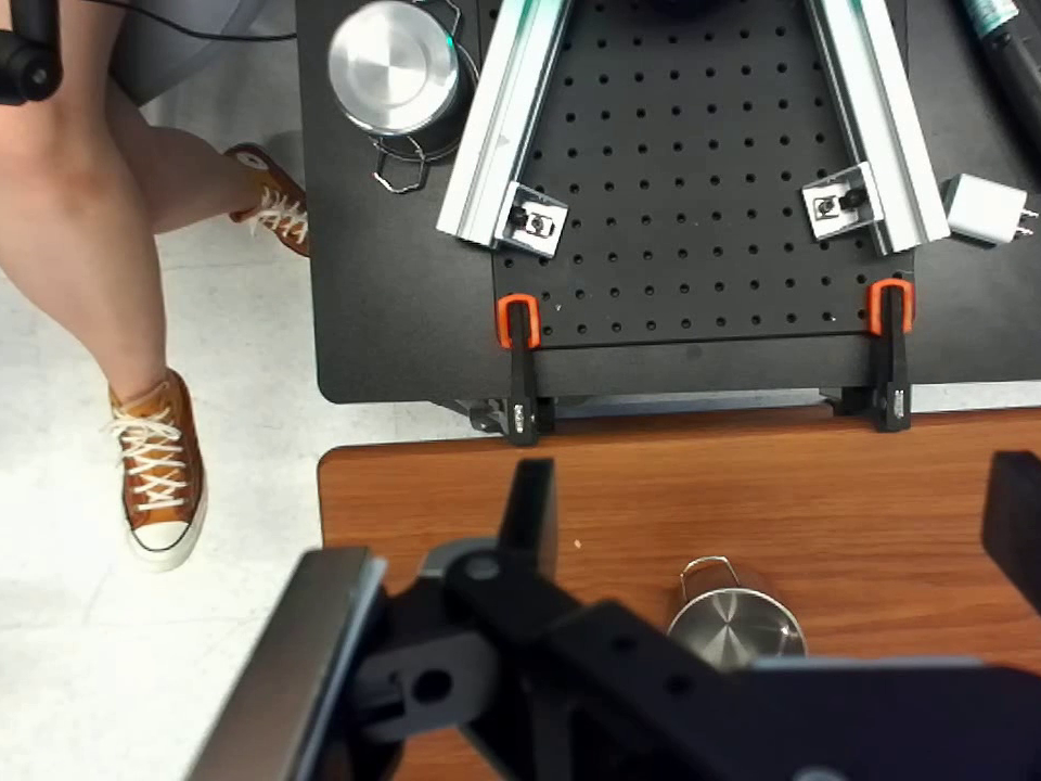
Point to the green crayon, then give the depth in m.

not visible

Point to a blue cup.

not in frame

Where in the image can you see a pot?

(x=735, y=624)

